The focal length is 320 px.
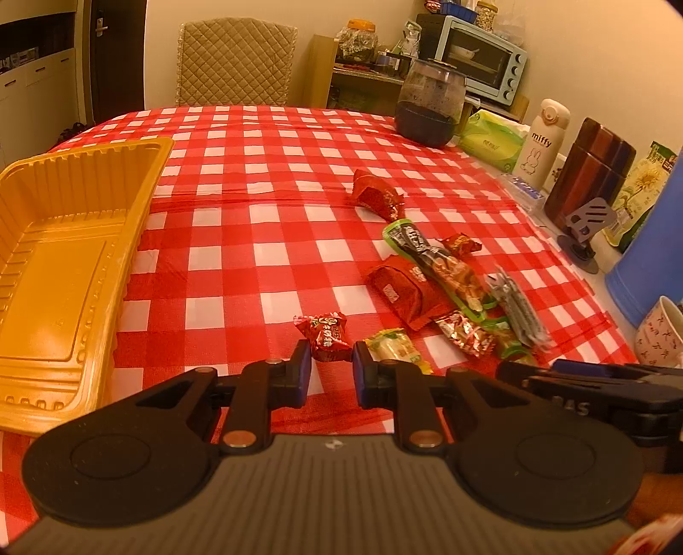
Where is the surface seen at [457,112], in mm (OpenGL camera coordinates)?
(233, 294, -511)

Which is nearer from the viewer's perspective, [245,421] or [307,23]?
[245,421]

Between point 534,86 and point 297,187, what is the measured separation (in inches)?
52.27

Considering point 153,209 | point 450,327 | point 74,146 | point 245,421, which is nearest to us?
point 245,421

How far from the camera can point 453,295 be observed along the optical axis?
243 mm

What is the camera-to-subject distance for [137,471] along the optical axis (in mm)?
43

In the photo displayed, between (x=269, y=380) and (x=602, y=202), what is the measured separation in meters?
0.499

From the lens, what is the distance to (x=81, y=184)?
0.767 ft

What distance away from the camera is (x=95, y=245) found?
0.225 meters

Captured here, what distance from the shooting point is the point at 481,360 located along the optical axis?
211mm

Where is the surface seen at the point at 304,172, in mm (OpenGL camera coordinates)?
(-35, 119, -375)

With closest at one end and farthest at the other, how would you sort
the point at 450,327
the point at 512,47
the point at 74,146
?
the point at 450,327, the point at 74,146, the point at 512,47

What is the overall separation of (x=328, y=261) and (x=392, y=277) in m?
0.058

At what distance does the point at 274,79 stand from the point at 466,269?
1.083 meters

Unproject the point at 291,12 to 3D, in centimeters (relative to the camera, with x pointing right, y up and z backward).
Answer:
(-17.0, 105.8, -98.3)

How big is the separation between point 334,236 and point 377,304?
8.4 centimetres

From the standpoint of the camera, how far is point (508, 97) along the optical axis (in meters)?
1.109

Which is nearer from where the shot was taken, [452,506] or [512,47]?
[452,506]

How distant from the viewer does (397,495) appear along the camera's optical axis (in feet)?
0.144

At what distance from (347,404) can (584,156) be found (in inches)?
20.00

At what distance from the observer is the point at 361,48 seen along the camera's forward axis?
3.247 feet

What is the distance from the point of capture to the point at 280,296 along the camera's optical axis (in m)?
0.228

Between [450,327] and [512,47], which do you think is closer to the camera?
[450,327]
